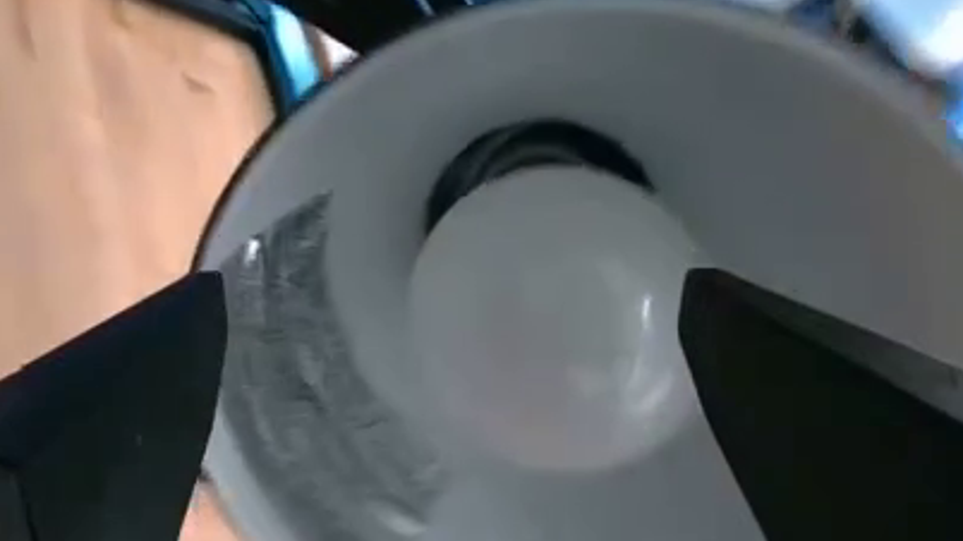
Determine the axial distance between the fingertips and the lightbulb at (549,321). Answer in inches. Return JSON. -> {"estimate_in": 2.1}
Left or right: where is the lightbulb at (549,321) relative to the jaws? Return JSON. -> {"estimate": "right"}
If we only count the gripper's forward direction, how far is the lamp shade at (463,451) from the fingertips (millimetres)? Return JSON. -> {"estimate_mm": 46}
